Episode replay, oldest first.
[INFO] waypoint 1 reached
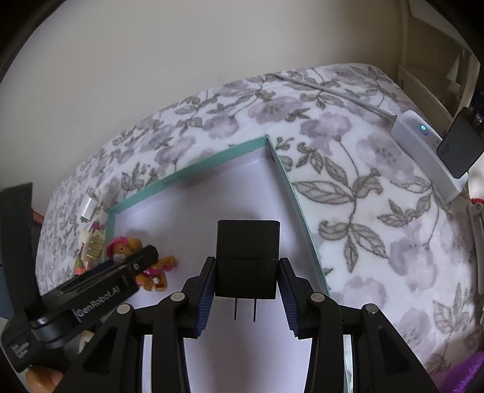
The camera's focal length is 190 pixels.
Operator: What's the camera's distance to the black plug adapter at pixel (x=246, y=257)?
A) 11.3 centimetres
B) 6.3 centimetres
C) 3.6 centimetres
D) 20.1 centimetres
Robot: A) 11.3 centimetres
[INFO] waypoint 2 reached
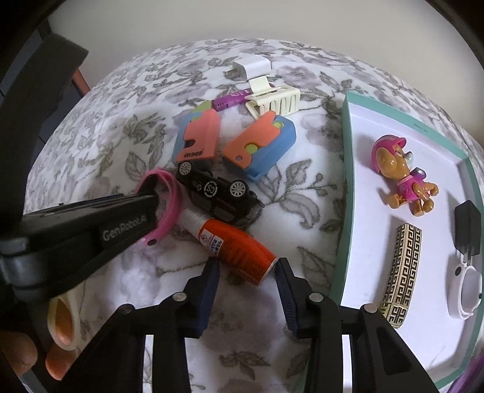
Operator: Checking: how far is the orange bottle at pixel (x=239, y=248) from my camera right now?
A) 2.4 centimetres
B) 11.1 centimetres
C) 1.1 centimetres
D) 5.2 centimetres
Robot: B) 11.1 centimetres
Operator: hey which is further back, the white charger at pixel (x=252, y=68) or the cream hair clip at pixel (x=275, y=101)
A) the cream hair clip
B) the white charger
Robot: B) the white charger
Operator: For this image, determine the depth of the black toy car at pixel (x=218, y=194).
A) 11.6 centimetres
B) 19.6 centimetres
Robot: A) 11.6 centimetres
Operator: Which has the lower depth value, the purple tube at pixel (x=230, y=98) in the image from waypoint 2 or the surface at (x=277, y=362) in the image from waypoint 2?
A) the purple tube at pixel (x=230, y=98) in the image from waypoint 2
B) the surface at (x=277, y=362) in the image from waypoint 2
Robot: B) the surface at (x=277, y=362) in the image from waypoint 2
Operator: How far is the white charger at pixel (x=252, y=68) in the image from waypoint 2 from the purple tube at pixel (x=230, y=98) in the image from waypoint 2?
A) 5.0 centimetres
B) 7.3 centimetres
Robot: B) 7.3 centimetres
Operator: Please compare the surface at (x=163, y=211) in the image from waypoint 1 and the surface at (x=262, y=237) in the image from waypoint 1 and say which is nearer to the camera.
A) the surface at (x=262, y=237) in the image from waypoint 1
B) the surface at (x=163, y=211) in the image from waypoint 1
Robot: A) the surface at (x=262, y=237) in the image from waypoint 1
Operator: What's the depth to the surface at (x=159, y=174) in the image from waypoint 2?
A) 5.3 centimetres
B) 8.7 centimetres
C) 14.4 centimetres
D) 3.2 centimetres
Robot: C) 14.4 centimetres
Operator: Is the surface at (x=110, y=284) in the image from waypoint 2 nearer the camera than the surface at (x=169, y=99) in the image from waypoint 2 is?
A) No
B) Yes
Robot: B) Yes
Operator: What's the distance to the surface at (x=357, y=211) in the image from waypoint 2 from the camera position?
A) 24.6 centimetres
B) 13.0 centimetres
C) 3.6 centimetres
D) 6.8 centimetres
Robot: B) 13.0 centimetres
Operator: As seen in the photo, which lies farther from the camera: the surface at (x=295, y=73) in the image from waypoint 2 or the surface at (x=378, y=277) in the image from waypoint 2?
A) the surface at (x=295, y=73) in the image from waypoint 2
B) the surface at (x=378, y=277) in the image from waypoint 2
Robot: A) the surface at (x=295, y=73) in the image from waypoint 2
